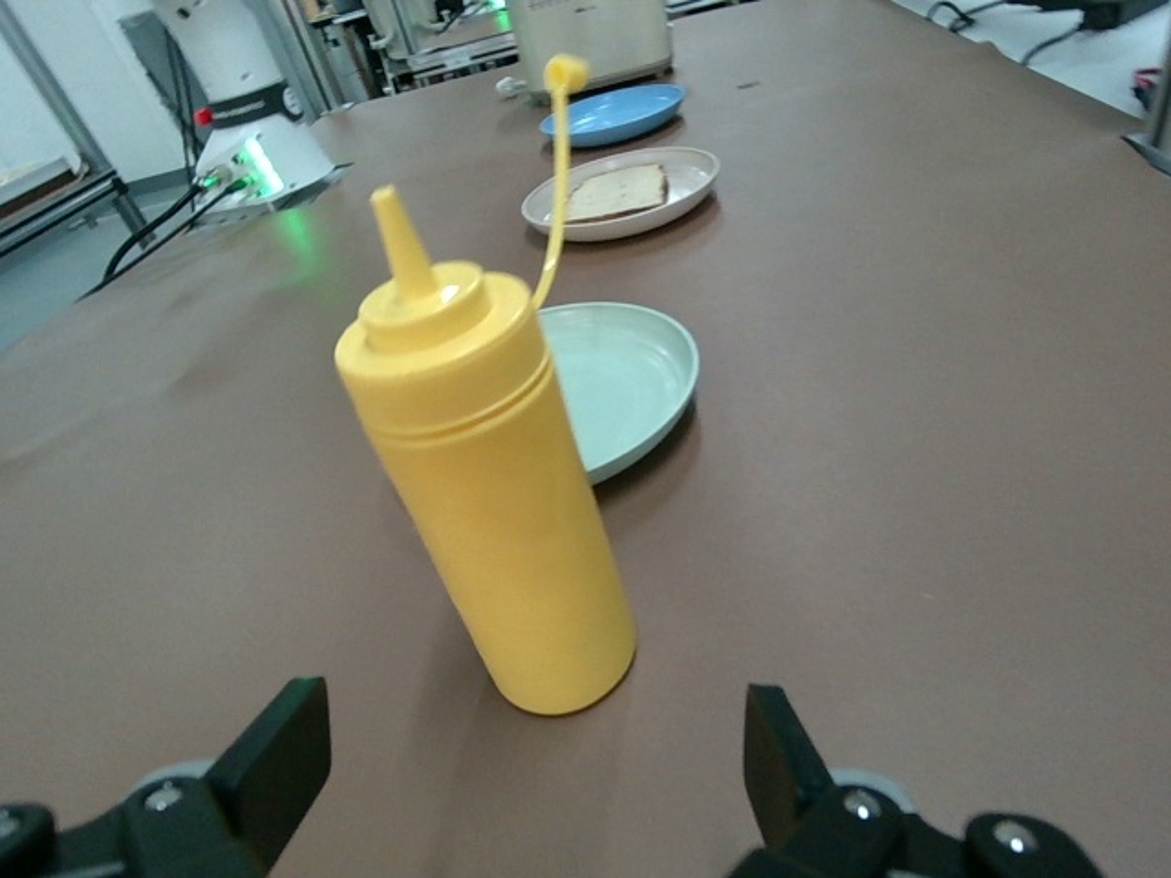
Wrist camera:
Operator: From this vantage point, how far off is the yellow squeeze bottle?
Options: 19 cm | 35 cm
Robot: 19 cm
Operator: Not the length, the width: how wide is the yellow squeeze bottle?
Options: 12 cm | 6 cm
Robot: 6 cm
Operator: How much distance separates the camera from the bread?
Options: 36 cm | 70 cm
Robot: 70 cm
